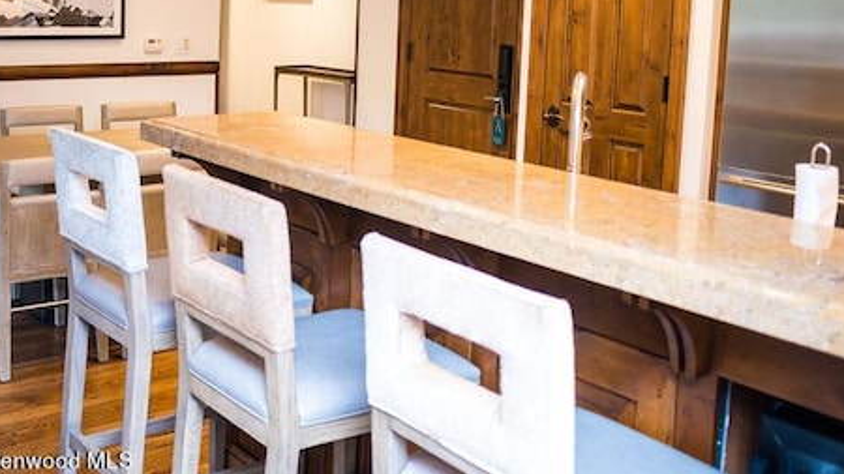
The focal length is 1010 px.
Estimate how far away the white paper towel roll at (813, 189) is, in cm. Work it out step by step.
Opposite edges: (813, 159), (811, 224)
Physical size ≈ 11.9 cm
Apparent size = sqrt((813 - 811)^2 + (224 - 159)^2) = 65 px
Depth = focal length * physical size / apparent size = 1010 * 11.9 / 65 = 184.9 cm
